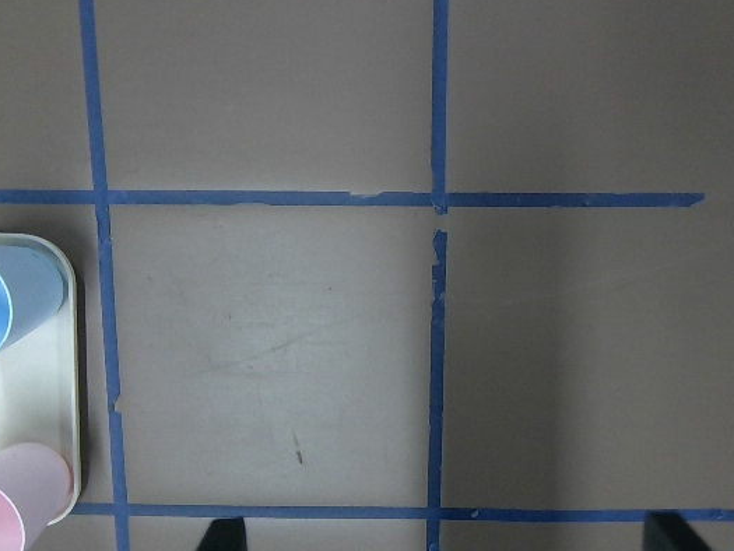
Operator: Depth to the spot at pixel column 55, row 432, please. Answer in cm. Answer in JSON.
Robot: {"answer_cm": 49.4}
Operator: The spot at pixel column 491, row 330: more than 70 centimeters from the lens or not? Answer in JSON.
Robot: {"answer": false}
Operator: how far the spot at pixel column 491, row 330 from the spot at pixel column 615, row 315
Answer in cm. Answer in JSON.
Robot: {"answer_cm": 9.0}
Operator: Report the depth value at the spot at pixel column 615, row 315. Answer in cm. Answer in JSON.
Robot: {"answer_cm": 46.3}
Operator: distance camera the spot at pixel column 295, row 499
Answer in cm. Answer in JSON.
Robot: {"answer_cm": 49.6}
